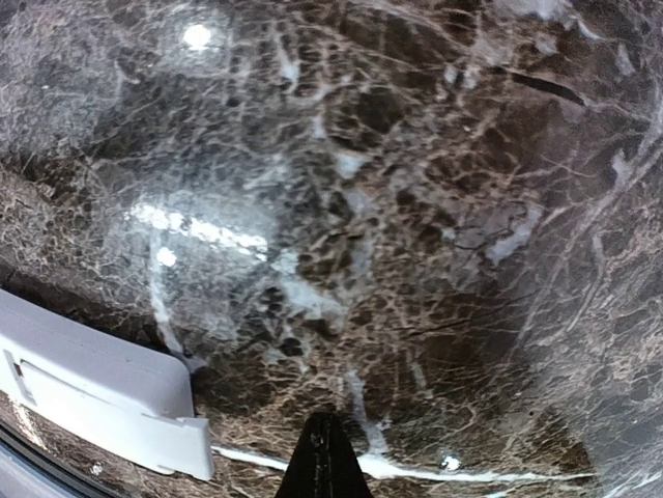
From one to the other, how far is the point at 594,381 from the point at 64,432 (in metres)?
0.22

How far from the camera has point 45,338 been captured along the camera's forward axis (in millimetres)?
78

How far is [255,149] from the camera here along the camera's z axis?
0.07m

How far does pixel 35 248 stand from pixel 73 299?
0.79 inches

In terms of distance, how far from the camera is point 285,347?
84mm

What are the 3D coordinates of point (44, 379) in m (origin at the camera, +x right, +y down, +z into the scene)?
(-0.078, 0.036, 0.074)

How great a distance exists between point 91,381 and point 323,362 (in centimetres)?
6.0

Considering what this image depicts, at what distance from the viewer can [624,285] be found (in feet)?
0.22

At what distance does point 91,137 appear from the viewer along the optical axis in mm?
69

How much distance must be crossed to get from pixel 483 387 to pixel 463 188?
0.05 meters

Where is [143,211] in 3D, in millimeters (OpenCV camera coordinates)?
(-41, -9, 75)

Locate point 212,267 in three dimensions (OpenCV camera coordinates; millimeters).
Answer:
(-25, 4, 78)

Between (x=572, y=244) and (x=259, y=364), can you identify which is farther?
(x=259, y=364)

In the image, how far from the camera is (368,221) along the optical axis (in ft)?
0.23

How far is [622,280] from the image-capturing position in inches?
2.63

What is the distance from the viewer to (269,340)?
0.276ft

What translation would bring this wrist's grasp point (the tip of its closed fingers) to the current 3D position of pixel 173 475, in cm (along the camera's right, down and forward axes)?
(-6.4, 4.4, 2.8)

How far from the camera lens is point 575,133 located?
0.06 metres

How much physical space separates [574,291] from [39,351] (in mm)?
139

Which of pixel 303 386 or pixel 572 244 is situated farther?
pixel 303 386

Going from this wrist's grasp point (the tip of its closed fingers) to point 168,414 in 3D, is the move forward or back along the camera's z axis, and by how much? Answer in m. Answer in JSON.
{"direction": "back", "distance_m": 0.018}

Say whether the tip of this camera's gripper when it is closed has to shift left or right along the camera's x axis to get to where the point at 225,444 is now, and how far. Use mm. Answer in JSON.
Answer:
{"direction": "left", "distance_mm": 33}

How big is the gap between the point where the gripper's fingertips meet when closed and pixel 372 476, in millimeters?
32

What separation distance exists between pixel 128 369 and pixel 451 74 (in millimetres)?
98
